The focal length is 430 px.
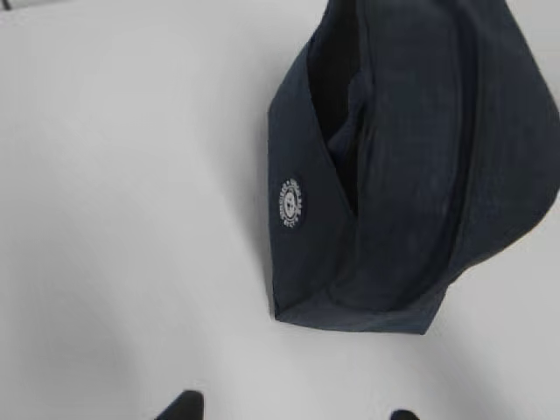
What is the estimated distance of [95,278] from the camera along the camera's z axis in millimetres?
321

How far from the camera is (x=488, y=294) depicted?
372mm

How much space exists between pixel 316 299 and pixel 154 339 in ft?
0.412

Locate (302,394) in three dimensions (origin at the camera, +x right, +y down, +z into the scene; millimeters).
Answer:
(16, 142, 310)

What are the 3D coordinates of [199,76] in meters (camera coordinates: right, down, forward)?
(-0.077, -0.115, 0.416)

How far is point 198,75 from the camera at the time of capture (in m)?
0.416

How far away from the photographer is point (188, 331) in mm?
314

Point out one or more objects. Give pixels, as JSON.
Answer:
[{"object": "lunch bag", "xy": [412, 165]}]

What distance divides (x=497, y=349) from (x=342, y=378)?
134 mm

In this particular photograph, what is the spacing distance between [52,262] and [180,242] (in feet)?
0.302

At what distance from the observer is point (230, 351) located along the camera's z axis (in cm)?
31.4

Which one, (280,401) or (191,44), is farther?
(191,44)

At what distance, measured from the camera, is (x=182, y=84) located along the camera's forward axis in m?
0.408

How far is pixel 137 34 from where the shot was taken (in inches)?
16.79

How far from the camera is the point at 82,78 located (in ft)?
1.292

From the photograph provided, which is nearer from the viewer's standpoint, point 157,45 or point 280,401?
point 280,401

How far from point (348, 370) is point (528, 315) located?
0.169m
